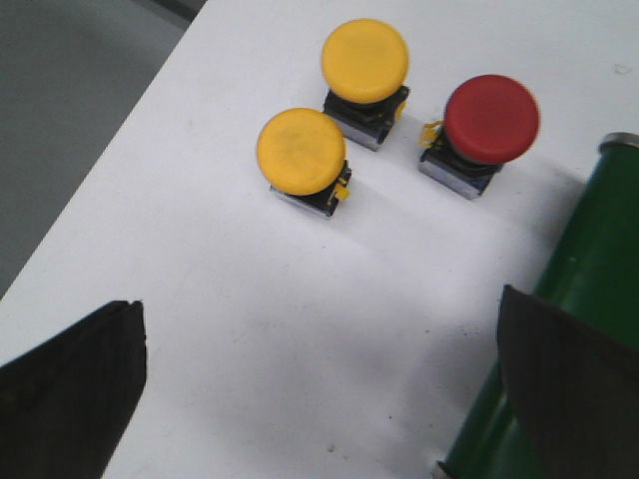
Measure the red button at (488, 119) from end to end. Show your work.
True size ≈ 3.7 cm
Edge pixels: (444, 119), (538, 119)
Size in pixels = 538 - 444 = 94 px
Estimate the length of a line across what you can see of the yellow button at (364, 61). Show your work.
True size ≈ 3.7 cm
Edge pixels: (321, 61), (408, 61)
Size in pixels = 408 - 321 = 87 px
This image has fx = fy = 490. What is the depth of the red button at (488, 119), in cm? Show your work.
Depth = focal length × true size / size in pixels = 490 × 3.7 / 94 = 19.3 cm
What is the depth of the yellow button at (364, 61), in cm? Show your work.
Depth = focal length × true size / size in pixels = 490 × 3.7 / 87 = 20.8 cm
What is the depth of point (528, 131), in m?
0.200
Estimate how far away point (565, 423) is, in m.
0.080
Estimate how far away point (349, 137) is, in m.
0.278
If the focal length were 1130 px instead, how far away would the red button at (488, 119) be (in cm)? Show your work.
Depth = focal length × true size / size in pixels = 1130 × 3.7 / 94 = 44.5 cm
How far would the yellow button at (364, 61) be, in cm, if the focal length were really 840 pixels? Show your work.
Depth = focal length × true size / size in pixels = 840 × 3.7 / 87 = 35.7 cm
